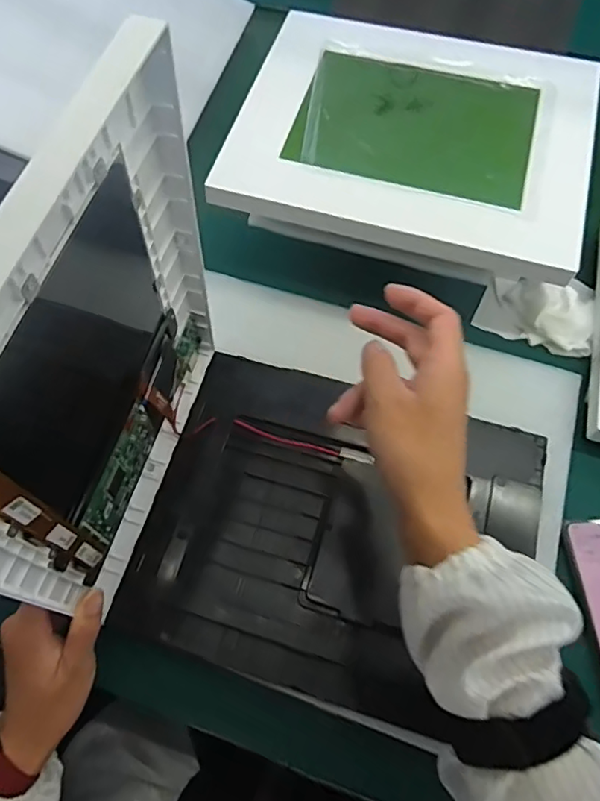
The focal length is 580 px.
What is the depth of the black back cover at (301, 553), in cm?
45.2
